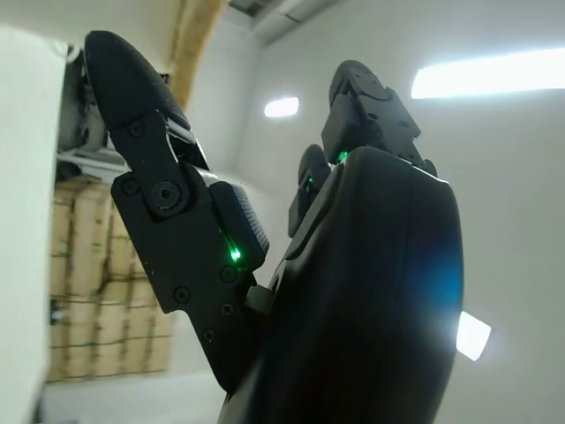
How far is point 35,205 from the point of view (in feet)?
1.421

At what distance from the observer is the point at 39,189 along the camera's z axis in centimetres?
43.6

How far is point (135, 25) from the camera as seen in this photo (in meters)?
0.211

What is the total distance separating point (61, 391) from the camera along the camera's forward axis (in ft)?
7.022

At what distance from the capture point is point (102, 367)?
2.232 metres

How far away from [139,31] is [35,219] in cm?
40.1

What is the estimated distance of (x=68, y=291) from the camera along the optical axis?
80.55 inches

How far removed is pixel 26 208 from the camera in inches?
15.88

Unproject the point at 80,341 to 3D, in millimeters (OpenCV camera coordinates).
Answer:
(-1578, 1076, 2137)

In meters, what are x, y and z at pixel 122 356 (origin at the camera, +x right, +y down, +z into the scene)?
(-1.323, 1.277, 2.289)

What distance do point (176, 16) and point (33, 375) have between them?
64.1 cm

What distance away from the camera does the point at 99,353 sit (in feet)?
7.231

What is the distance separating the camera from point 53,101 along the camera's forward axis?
0.428 metres

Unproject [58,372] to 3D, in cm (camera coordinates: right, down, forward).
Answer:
(-175.1, 132.2, 210.3)
